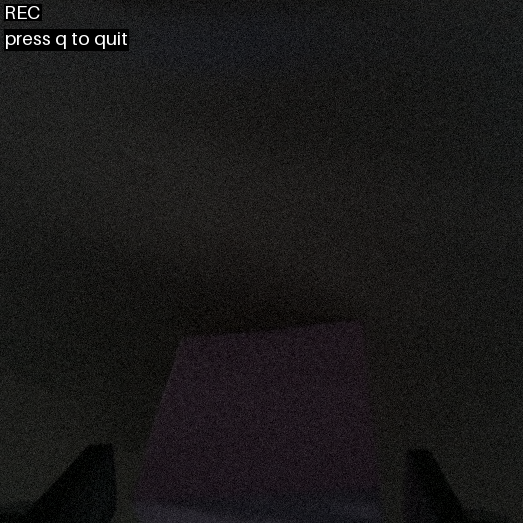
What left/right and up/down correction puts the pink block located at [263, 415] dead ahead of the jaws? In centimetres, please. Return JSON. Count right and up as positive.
{"right_cm": 0.3, "up_cm": 3.0}
